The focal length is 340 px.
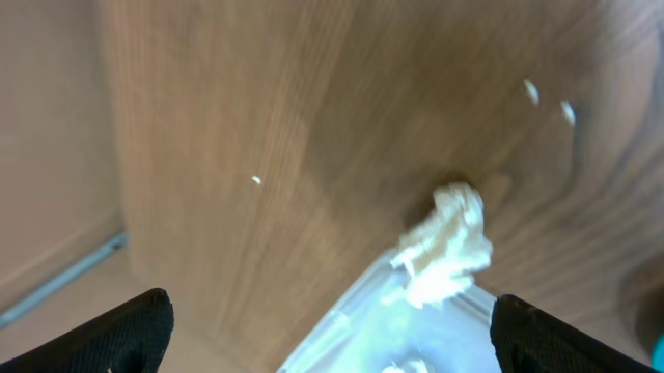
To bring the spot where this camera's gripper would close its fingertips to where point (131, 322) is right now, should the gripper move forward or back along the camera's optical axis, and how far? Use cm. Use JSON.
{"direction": "back", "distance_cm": 1.9}

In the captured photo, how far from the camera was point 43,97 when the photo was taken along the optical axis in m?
0.233

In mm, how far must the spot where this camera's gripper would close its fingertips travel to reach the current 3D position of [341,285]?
170

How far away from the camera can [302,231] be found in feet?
0.818

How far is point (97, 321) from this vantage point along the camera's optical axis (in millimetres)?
71

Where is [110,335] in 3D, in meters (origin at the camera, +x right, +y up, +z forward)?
(-0.046, -0.031, 0.069)

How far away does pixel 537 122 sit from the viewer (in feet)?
0.431

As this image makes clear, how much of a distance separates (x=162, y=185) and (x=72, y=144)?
0.078 m

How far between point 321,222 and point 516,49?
153 millimetres

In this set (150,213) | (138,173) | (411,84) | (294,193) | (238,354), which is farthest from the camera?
(238,354)

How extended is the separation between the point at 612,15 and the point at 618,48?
0.035 ft

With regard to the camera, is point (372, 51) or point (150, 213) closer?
point (372, 51)

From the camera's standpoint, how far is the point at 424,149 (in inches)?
6.41

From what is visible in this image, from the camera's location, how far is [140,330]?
3.14 inches

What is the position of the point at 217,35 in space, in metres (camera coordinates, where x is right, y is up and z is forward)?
(-0.065, 0.085, 0.189)

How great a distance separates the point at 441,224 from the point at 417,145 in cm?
4.0

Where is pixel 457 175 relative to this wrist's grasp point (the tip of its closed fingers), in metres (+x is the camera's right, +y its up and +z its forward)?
(0.060, 0.039, 0.067)

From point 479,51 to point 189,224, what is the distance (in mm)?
305

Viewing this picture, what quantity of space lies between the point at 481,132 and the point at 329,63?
0.078 metres

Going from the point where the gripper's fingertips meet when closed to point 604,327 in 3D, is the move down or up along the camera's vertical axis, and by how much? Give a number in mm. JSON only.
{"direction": "down", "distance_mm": 36}

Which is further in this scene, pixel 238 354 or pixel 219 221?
pixel 238 354

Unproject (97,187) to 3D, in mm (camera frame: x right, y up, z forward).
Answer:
(-240, 0, 339)

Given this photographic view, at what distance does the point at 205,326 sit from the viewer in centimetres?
50.4

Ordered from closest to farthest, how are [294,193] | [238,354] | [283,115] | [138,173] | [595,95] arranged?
[595,95]
[283,115]
[294,193]
[138,173]
[238,354]

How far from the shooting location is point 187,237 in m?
0.361

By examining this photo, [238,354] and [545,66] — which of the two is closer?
[545,66]

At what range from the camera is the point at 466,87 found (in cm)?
13.8
